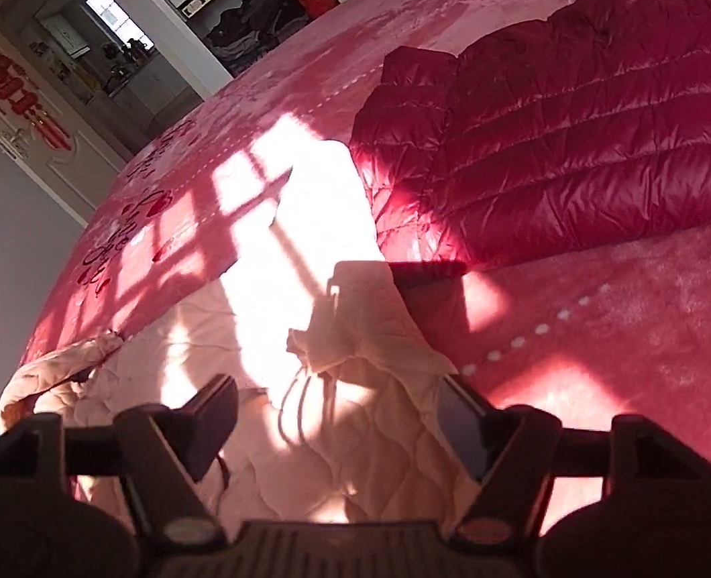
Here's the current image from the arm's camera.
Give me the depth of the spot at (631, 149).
27.1 centimetres
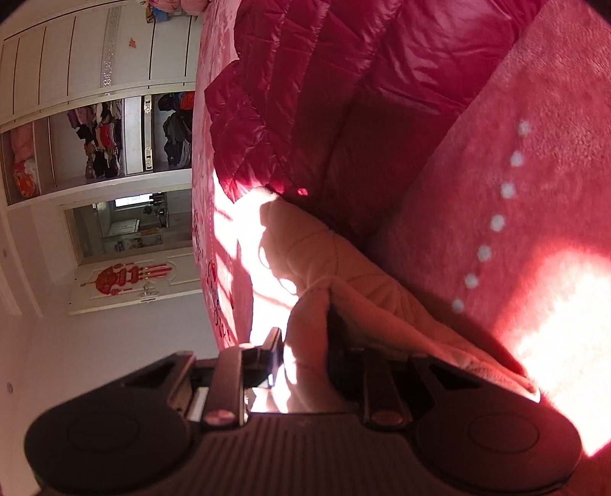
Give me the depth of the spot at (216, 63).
58.6 centimetres
